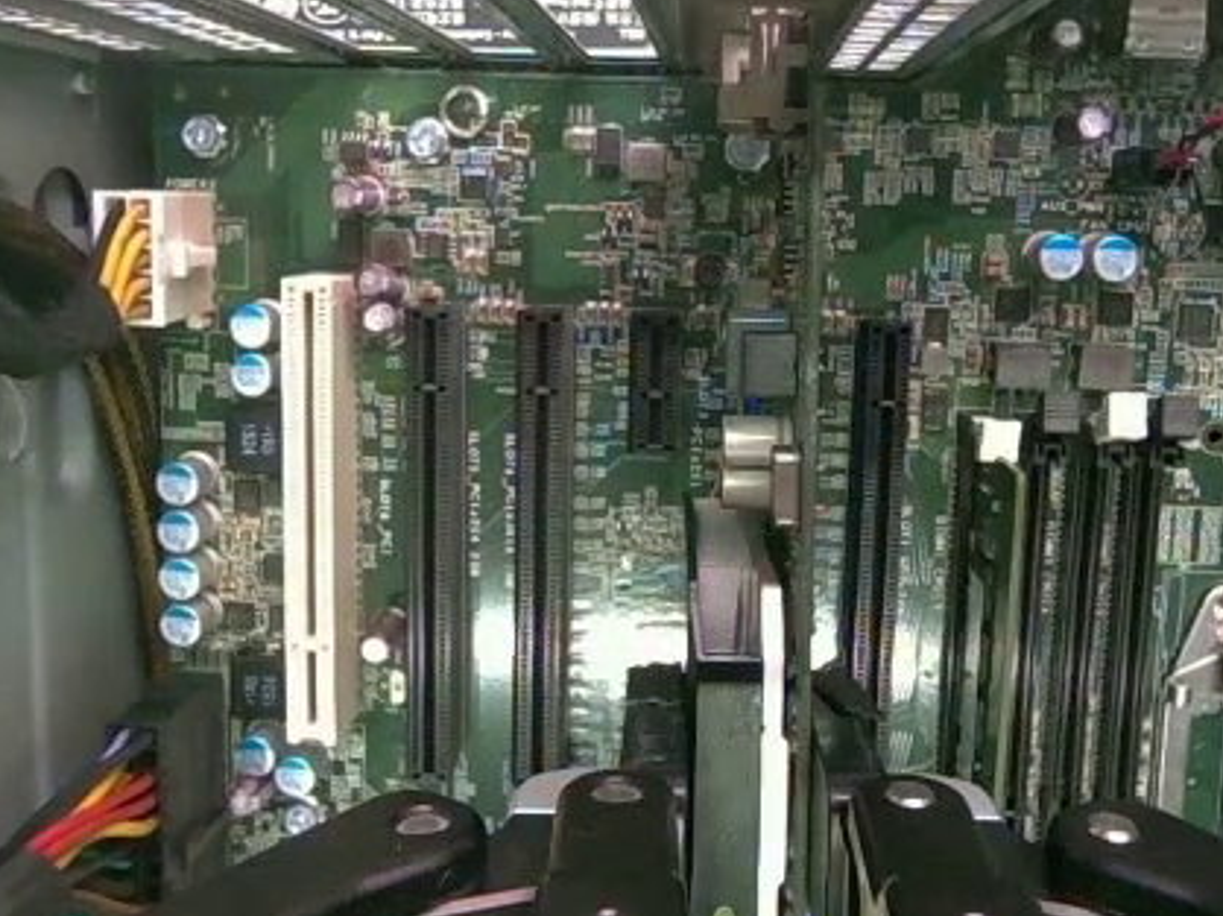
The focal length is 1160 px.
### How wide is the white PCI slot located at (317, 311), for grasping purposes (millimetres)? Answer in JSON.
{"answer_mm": 12}

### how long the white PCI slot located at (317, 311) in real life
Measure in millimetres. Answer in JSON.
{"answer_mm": 85}

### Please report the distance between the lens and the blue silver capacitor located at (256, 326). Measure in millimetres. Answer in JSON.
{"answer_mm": 211}

